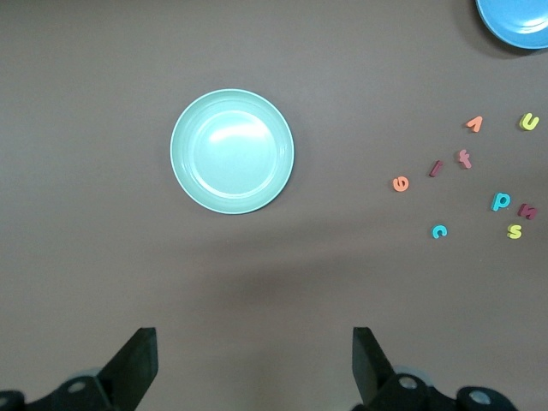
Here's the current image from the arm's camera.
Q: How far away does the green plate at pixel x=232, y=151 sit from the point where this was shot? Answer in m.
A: I'd estimate 0.547 metres.
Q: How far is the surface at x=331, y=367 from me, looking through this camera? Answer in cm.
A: Approximately 61.2 centimetres.
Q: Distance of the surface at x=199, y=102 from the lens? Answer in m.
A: 0.523 metres, roughly.
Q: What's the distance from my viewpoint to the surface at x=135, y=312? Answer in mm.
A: The camera is 595 millimetres from the surface at x=135, y=312.
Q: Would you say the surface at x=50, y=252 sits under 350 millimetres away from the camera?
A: no
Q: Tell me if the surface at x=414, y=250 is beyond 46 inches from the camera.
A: no
